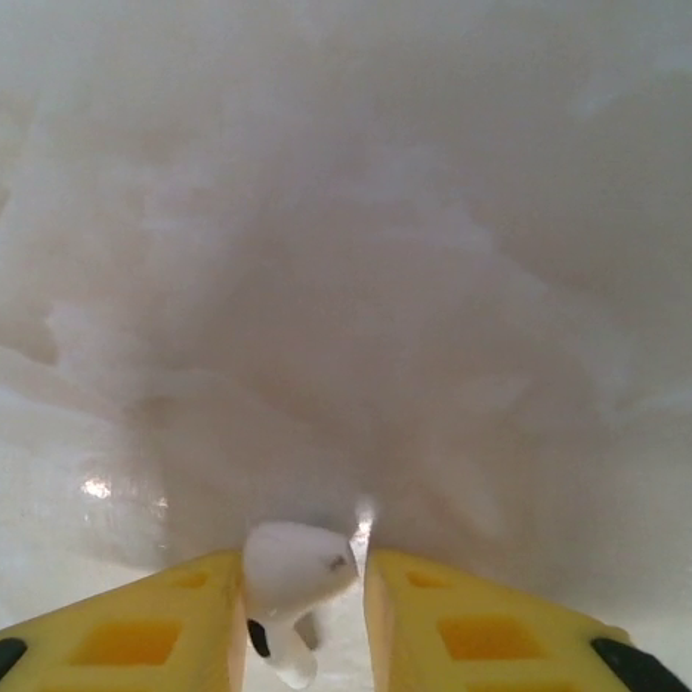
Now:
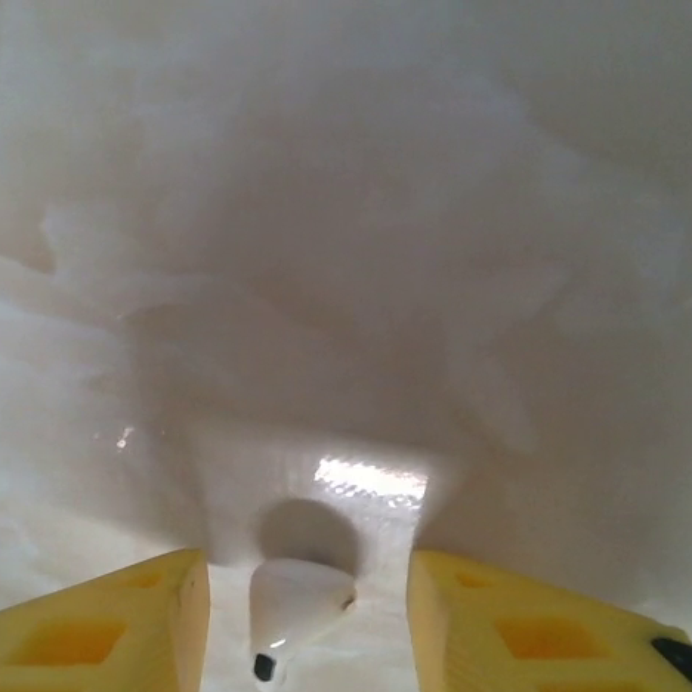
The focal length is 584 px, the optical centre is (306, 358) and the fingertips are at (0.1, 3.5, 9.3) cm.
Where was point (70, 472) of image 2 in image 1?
[58, 548]
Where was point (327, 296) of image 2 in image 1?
[316, 395]
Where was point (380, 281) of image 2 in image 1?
[364, 384]
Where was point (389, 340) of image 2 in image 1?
[370, 435]
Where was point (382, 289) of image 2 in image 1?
[365, 391]
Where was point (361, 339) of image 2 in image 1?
[345, 433]
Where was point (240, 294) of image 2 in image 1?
[236, 390]
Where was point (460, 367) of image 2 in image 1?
[434, 460]
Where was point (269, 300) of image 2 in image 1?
[263, 397]
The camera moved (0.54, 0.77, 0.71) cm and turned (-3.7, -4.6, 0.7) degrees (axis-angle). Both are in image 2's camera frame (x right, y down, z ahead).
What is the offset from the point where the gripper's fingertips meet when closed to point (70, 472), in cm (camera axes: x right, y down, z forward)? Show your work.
In image 1: (58, 548)
Lens distortion: small
Without the rotation = (58, 548) rotated by (3.7, 4.6, -0.7) degrees = (118, 505)
Disparity in x = 118 − 70 = 48 px
Pixels from centre = 118 − 306 = -188 px
Depth = (focal length × move right − pixels from centre × move ahead) ÷ disparity = (584 × 0.54 − (-188) × 0.71) ÷ 48 = (315.36 − (-133.48)) ÷ 48 = 448.84 ÷ 48 = 9.4 cm
Right of the camera = (x − centre x) × depth ÷ focal length = (70 − 306) × 9.4 ÷ 584 = -3.8 cm
Down from the camera = (y − centre y) × depth ÷ focal length = (472 − 358) × 9.4 ÷ 584 = 1.8 cm
From the fingertips = (right, down, depth) − fingertips = (-3.8, 1.8, 9.4) − (0.1, 3.5, 9.3) = (-3.9, -1.7, 0.1) cm
Would closing now pinch that exact spot? maybe
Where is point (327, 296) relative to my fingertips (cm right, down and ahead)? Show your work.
In image 1: (316, 395)
Lens distortion: small
Without the rotation = (316, 395) rotated by (3.7, 4.6, -0.7) degrees = (363, 357)
Disparity in y = 357 − 296 = 61 px
Pixels from centre = 357 − 358 = -1 px
Depth = (focal length × move down − pixels from centre × move ahead) ÷ disparity = (584 × 0.77 − (-1) × 0.71) ÷ 61 = (449.68 − (-0.71)) ÷ 61 = 450.39 ÷ 61 = 7.4 cm
Right of the camera = (x − centre x) × depth ÷ focal length = (327 − 306) × 7.4 ÷ 584 = 0.3 cm
Down from the camera = (y − centre y) × depth ÷ focal length = (296 − 358) × 7.4 ÷ 584 = -0.8 cm
From the fingertips = (right, down, depth) − fingertips = (0.3, -0.8, 7.4) − (0.1, 3.5, 9.3) = (0.2, -4.3, -1.9) cm
Would closing now pinch that exact spot? no
